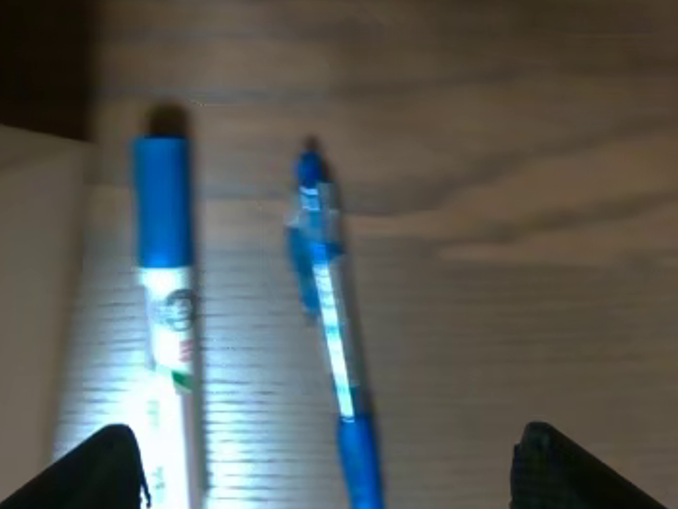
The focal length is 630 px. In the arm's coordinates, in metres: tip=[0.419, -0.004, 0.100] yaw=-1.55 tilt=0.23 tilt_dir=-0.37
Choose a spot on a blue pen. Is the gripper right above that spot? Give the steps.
Blue pen: pixel (314, 232)
Where the gripper would land: (294, 283)
Error right in the image ≈ 0.005 m
Error up in the image ≈ 0.017 m
Image right, in the arm's axes = (cos(yaw), sin(yaw)) = (cos(-1.55), sin(-1.55)) = (0.021, -1.000)
Image up, in the arm's axes = (-sin(yaw), cos(yaw)) = (1.000, 0.021)
Move = error right * image right + error up * image up = 0.005 * (0.021, -1.000) + 0.017 * (1.000, 0.021) = (0.017, -0.005) m
Goal = tip + move = (0.419, -0.004) + (0.017, -0.005) = (0.436, -0.009) m
Length of the move = sqrt(0.017^2 + (-0.005)^2) = 0.018 m
Lined up (within 0.02 m)? 0.018 < 0.02, so yes
